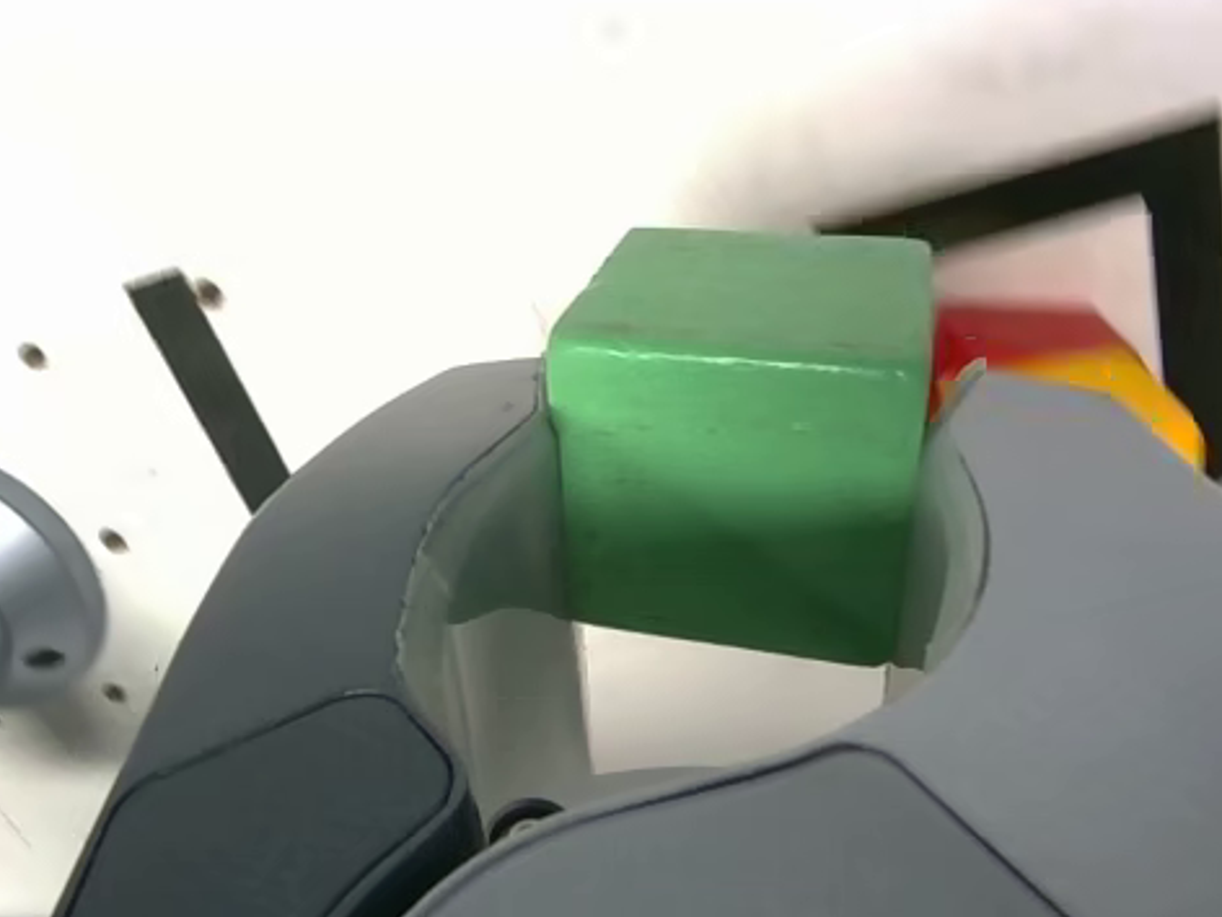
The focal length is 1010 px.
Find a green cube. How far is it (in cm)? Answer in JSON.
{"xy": [736, 374], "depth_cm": 9.9}
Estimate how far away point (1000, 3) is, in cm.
23.3
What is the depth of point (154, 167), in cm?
27.4
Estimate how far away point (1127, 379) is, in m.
0.219
